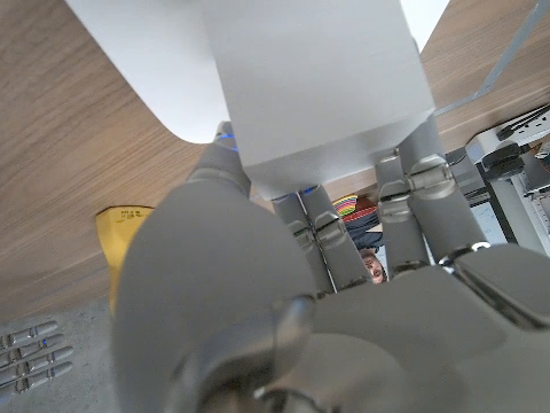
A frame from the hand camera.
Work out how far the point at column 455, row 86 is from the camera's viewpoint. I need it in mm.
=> 310 millimeters
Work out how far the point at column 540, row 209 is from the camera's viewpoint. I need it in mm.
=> 1693 millimeters
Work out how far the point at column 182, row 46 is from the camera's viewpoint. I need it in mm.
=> 153 millimeters
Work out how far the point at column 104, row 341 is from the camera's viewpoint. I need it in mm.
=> 1015 millimeters
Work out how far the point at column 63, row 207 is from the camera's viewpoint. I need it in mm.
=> 299 millimeters
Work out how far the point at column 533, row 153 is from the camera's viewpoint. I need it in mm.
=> 1572 millimeters
